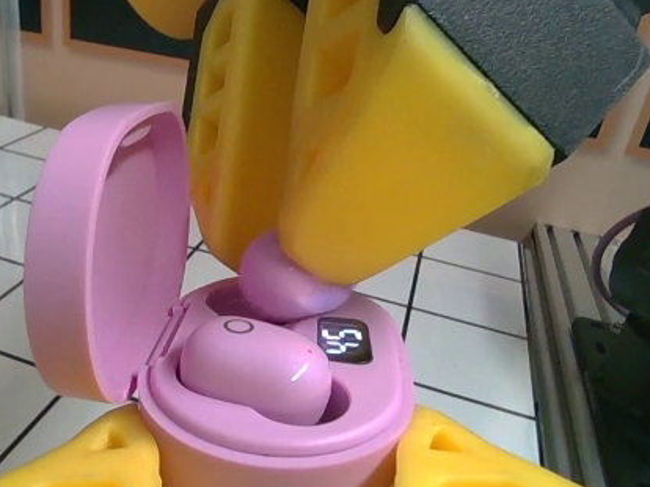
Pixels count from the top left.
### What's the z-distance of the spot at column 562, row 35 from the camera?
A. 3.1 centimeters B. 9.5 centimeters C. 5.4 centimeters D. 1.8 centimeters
B. 9.5 centimeters

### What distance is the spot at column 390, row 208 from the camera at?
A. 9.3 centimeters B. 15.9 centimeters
A. 9.3 centimeters

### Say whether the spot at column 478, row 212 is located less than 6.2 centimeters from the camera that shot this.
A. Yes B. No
B. No

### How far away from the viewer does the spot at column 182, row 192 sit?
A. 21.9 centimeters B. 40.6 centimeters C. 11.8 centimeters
C. 11.8 centimeters

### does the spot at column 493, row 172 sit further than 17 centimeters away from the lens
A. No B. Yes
A. No

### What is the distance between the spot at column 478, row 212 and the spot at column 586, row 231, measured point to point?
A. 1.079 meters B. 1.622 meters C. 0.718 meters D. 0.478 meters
C. 0.718 meters

